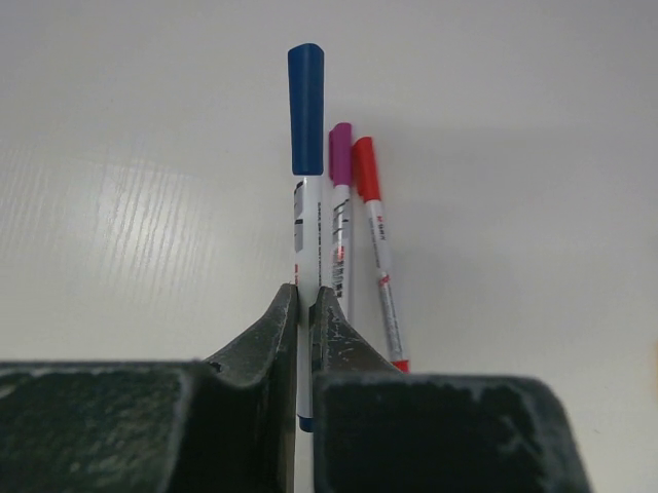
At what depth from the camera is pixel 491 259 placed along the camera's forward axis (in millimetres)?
248

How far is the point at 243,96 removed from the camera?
254 millimetres

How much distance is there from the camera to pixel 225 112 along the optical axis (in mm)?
250

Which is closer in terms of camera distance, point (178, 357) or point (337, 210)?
point (178, 357)

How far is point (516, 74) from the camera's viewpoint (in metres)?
0.288

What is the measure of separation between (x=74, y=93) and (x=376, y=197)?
0.192 m

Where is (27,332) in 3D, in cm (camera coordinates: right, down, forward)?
(-15.3, 4.2, 20.3)

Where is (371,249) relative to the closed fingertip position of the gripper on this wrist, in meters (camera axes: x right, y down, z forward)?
(0.025, -0.019, 0.089)

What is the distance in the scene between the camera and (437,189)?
0.255 metres

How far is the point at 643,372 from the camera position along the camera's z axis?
9.51 inches

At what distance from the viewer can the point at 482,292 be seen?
0.791 feet

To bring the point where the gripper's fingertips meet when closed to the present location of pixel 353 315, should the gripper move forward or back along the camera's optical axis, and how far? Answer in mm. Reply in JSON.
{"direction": "forward", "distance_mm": 78}

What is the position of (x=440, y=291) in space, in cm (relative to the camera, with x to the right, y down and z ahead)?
(6.7, 2.5, 23.8)

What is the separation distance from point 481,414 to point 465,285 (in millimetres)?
221

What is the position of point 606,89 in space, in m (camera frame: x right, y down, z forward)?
(0.206, -0.118, 0.295)

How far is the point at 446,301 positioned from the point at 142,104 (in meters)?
0.219

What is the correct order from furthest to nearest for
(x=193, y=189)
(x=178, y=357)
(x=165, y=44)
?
(x=165, y=44)
(x=193, y=189)
(x=178, y=357)

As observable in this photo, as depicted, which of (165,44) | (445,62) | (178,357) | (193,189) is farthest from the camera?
(445,62)

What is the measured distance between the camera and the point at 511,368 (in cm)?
23.2

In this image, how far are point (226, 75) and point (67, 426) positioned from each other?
26.2 centimetres

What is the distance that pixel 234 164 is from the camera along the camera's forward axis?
9.50 inches

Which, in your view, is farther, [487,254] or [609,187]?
[609,187]

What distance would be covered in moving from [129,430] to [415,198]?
0.236 meters

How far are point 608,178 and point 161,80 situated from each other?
0.996 ft

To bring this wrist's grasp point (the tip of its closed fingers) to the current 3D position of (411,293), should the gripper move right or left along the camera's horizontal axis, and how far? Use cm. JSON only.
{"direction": "right", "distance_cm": 4.8}

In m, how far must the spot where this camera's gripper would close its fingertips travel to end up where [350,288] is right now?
0.082

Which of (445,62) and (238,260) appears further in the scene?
(445,62)
